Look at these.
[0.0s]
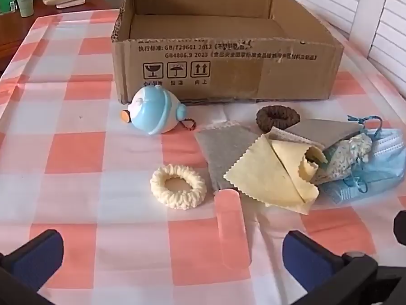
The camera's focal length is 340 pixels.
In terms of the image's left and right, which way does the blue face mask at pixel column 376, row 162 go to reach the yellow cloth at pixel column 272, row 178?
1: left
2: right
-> 1
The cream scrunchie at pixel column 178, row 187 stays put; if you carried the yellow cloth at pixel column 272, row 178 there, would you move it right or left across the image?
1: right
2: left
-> 2
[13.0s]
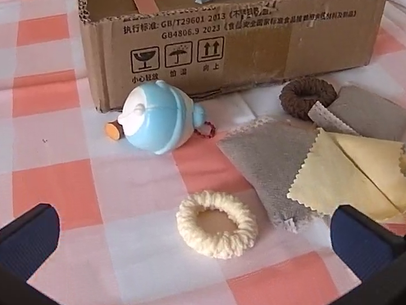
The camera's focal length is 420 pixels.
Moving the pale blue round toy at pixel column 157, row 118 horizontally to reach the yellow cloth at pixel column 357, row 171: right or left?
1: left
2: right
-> 2
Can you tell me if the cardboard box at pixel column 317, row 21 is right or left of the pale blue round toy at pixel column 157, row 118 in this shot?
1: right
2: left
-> 1
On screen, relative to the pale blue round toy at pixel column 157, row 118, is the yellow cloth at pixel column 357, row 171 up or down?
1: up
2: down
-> 2
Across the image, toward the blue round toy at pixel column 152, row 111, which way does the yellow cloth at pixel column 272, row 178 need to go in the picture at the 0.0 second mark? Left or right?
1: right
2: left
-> 2
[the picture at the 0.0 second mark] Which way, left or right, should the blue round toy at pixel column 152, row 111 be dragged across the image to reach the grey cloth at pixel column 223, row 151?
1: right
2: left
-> 1
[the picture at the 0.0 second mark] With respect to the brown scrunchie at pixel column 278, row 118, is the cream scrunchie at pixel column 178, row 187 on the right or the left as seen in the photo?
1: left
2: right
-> 1
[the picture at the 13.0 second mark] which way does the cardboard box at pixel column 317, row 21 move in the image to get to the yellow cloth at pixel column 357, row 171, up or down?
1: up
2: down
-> 2
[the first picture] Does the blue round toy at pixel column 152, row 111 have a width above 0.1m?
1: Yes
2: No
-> 2
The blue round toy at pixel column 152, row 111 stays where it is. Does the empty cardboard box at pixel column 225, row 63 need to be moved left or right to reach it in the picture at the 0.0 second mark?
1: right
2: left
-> 2
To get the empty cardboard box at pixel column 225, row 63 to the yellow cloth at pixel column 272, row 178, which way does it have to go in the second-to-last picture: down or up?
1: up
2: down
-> 2
